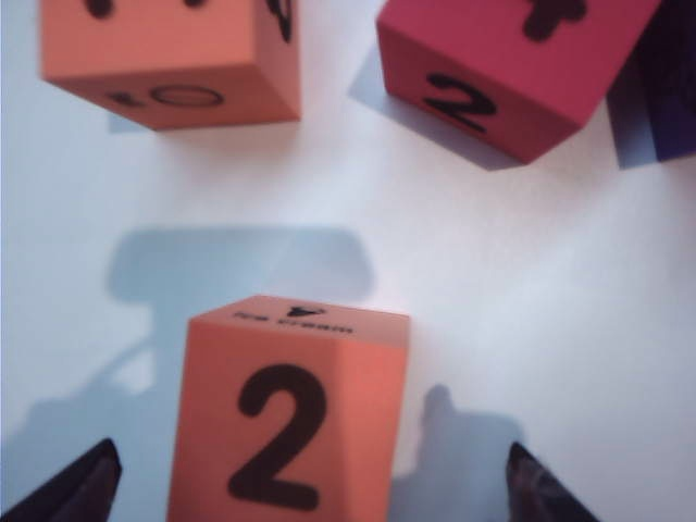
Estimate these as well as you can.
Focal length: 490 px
Let me know the depth of point x=20, y=193. (Unit: metres) Tell me briefly. -> Approximately 0.168 m.
Relative to the camera, is point x=46, y=39 farther off than point x=449, y=398? -> No
Tell me the distance from the viewpoint to point x=98, y=414. (Unit: metres) Tell me briefly. -> Maybe 0.167 m.
What distance separates point x=215, y=440 from the camera? (Unit: metres) Tell me briefly. -> I'd estimate 0.110 m.
What distance separates point x=153, y=203 from the camera? (Unit: metres) Tell me briefly. -> I'd say 0.164 m.
Find the depth of point x=411, y=299. (Unit: metres) Tell me briefly. -> 0.156 m, roughly.
Estimate the distance that separates point x=98, y=414 and point x=46, y=39. (Unit: metres) Tell me briefly. -> Best guess: 0.117 m.
Point x=215, y=440 to point x=411, y=299, how far? (Unit: metres) Tell me briefly. -> Around 0.072 m.
